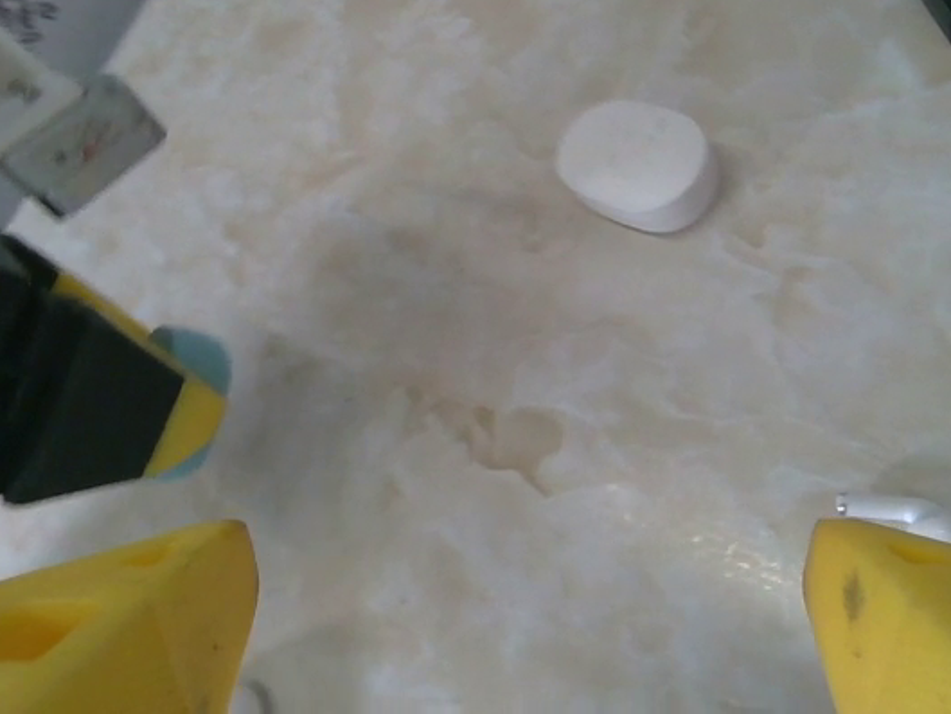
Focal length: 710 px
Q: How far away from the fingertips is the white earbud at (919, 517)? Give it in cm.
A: 13.4
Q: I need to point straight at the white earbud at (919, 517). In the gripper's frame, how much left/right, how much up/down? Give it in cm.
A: right by 10.0, down by 5.8
